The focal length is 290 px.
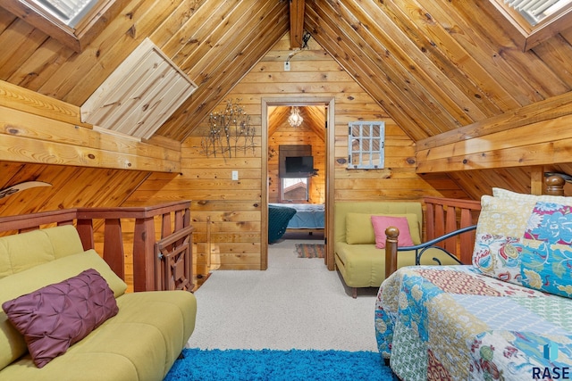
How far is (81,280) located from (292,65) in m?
3.03

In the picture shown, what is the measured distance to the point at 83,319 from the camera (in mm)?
1221

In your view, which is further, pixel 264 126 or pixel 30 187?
pixel 264 126

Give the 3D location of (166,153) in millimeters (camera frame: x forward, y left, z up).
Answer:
(3148, 1285, 395)

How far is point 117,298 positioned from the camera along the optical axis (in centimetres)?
166

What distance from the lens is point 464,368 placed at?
0.99 metres

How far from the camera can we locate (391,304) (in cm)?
158

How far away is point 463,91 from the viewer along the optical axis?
2.22m

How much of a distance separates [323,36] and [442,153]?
70.7 inches

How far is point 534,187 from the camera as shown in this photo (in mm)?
2111

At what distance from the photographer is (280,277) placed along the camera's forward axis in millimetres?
3305

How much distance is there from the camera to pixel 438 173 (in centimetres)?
342

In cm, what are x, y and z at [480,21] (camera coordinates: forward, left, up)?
(167, -111, 96)

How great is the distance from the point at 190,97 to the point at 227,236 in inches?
63.6

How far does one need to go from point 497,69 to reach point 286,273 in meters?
2.70

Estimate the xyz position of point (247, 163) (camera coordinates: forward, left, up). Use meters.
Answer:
(3.51, 0.47, 0.32)

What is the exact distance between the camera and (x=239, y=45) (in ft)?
9.20

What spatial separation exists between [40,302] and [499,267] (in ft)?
6.75

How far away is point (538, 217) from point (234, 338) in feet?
6.25

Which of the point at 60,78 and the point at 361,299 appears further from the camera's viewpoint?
the point at 361,299

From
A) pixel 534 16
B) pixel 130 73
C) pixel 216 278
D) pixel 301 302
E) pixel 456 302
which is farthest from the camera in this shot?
pixel 216 278

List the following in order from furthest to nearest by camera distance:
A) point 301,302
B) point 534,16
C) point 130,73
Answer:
point 301,302 > point 130,73 > point 534,16
